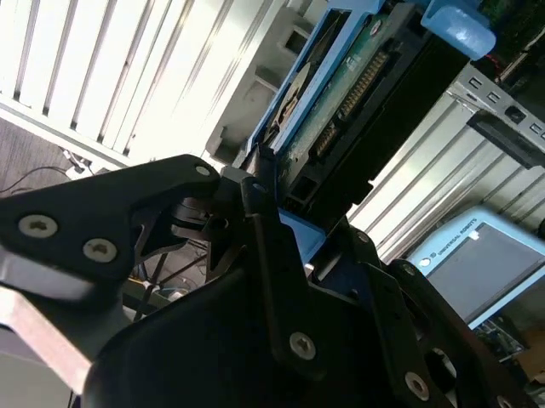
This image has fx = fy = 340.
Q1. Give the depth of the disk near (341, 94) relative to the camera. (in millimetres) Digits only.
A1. 121

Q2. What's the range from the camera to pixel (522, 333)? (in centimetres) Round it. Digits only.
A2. 191

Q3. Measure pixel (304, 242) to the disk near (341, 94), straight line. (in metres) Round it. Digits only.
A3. 0.06

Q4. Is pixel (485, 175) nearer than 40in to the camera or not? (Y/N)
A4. Y.

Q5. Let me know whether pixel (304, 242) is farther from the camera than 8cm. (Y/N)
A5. Y.

